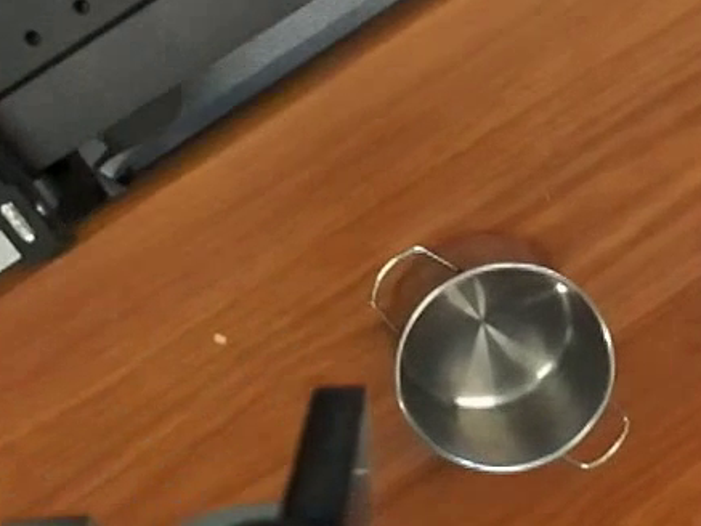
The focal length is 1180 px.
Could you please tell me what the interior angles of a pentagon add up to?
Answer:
540 degrees
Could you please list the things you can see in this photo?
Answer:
I can see a shiny metal pot with two handles, a wood-grain surface, a tiny pale scrap, some dark grey and black equipment, and a dark gripper part at the bottom edge.
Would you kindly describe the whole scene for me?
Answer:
The view looks down onto a reddish-brown wood-grain surface where an empty, shiny metal pot sits toward the lower right. Dark grey and black equipment fills the upper left corner, and a tiny pale scrap lies on the open wood. A blurry dark part of what is likely the gripper pokes in from the bottom edge.
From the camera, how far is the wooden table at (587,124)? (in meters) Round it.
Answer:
0.55 m
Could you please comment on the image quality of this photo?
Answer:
The photo is fairly well lit but slightly soft, with bright reflections on the shiny metal and a blurry dark shape near the bottom edge.
